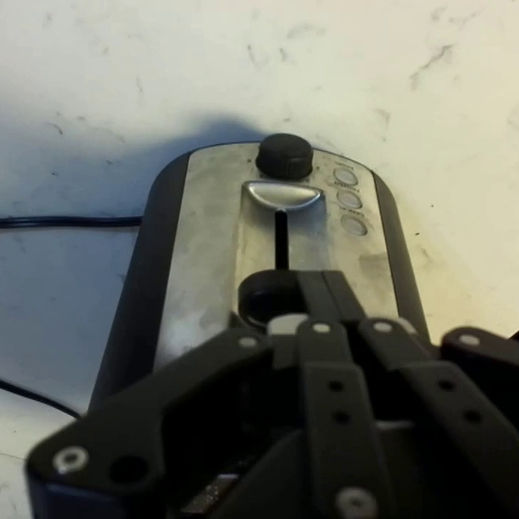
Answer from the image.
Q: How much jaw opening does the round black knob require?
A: 2.7 cm
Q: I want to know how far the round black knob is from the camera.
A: 25.9 cm
